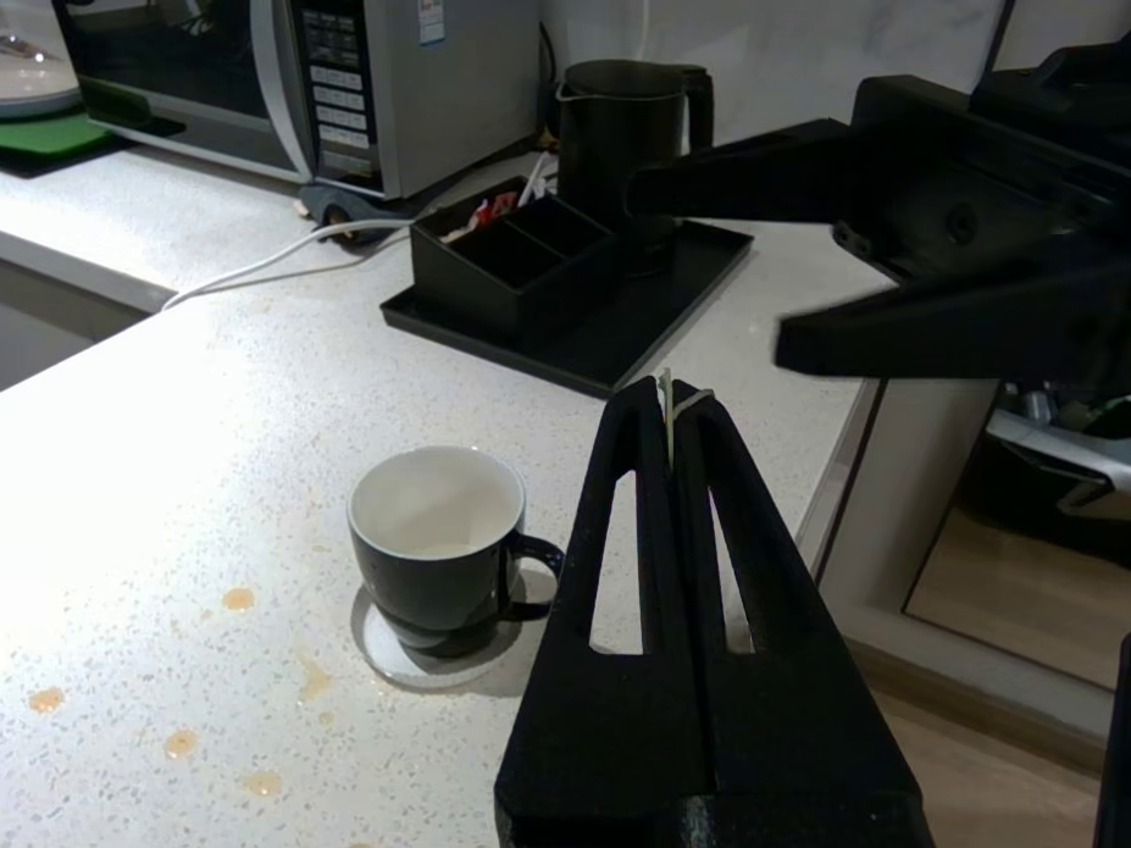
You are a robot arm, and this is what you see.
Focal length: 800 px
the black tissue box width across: 170 mm
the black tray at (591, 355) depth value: 696 mm
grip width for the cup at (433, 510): 92 mm
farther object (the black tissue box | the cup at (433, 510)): the black tissue box
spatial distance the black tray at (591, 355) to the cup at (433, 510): 309 mm
